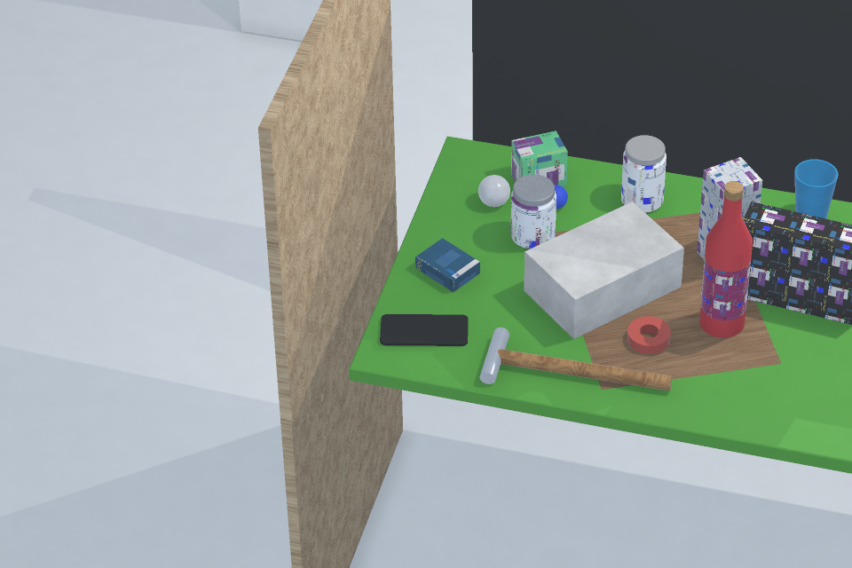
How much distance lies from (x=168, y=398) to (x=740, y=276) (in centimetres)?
158.3

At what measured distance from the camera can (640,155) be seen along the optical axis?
441.9cm

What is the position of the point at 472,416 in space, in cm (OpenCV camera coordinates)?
(9.7, 27.6, 527.1)

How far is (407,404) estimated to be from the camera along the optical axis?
17.389 ft

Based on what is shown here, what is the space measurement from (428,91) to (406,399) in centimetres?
103.3

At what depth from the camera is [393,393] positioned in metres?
5.09

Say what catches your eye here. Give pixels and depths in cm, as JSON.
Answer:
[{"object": "box", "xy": [603, 269], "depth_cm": 425.4}, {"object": "hammer", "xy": [563, 366], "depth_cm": 418.5}]

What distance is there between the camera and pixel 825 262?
4209mm

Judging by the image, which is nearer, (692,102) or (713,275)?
(713,275)

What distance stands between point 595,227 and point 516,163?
0.867 feet

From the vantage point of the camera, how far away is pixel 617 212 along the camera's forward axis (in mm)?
4359

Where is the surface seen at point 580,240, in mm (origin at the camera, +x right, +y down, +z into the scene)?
(263, -73, 4307)

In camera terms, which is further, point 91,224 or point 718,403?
point 91,224

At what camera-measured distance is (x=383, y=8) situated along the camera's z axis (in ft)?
14.65

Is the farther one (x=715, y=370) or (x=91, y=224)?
(x=91, y=224)

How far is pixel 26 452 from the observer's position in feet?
17.11

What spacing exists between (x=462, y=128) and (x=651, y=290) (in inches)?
67.83

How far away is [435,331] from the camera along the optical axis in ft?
14.01
